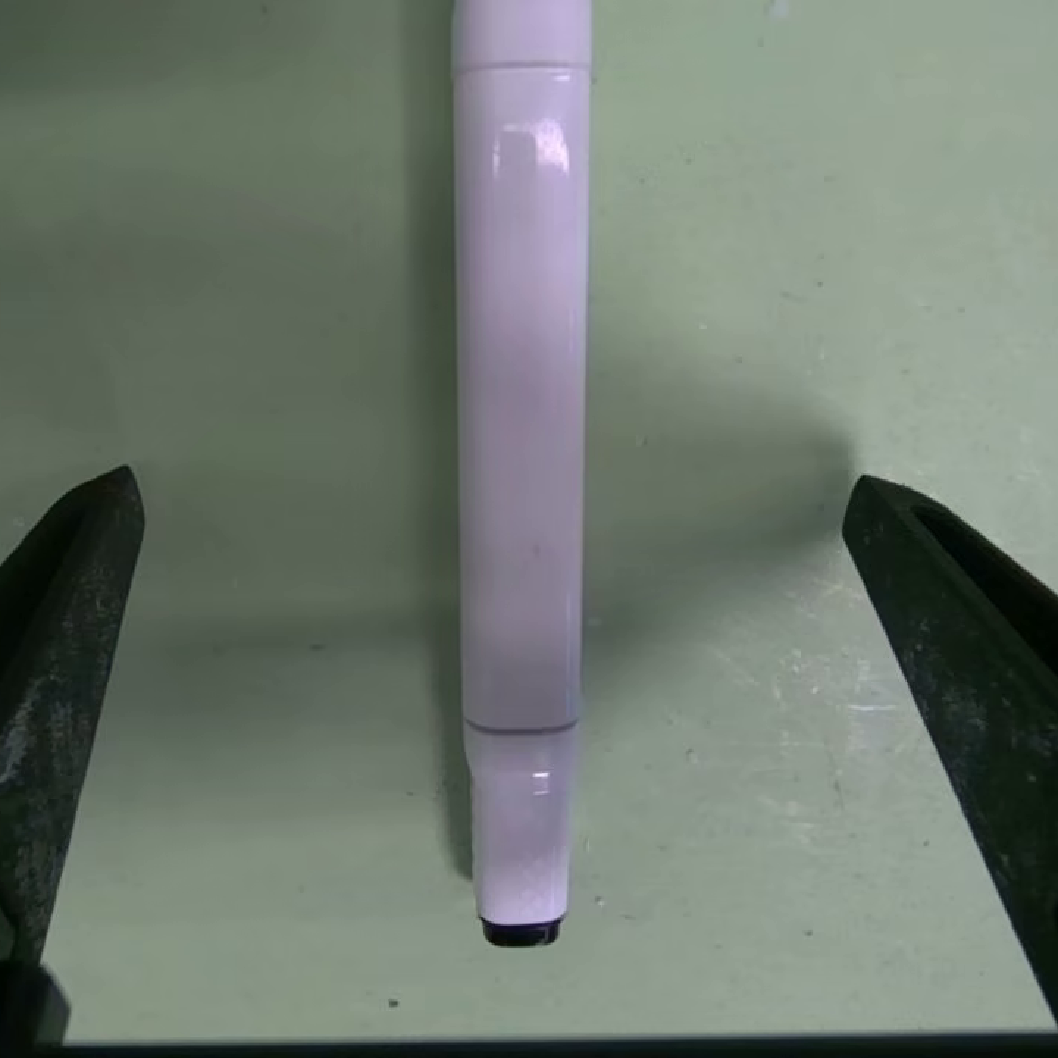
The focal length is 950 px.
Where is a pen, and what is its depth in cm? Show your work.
Location: (520, 485)
Edge pixels: (459, 473), (584, 473)
Span in the image = 584 − 459 = 125 px
True span ≈ 1.5 cm
Depth = focal length × true span ÷ span in the image = 950 × 1.5 ÷ 125 = 11.4 cm
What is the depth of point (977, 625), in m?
0.093
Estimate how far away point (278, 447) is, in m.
0.129
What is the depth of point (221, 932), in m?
0.152
